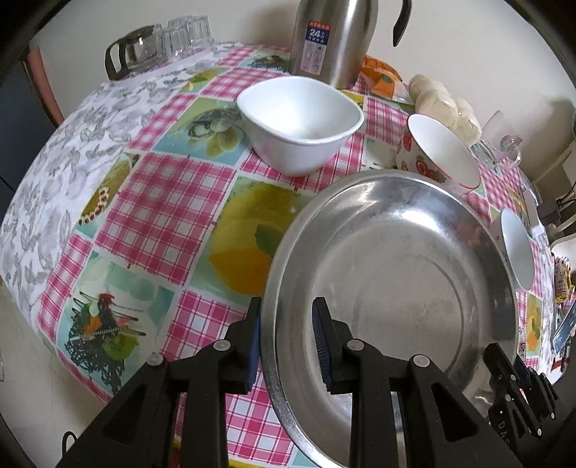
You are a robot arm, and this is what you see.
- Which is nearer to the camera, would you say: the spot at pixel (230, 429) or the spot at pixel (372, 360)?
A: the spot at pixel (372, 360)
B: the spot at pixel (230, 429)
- A
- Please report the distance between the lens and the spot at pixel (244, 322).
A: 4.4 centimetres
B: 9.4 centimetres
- B
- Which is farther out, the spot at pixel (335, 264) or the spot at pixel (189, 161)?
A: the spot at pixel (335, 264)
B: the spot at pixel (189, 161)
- B
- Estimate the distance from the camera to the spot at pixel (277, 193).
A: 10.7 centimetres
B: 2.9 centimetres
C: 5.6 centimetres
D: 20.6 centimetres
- D
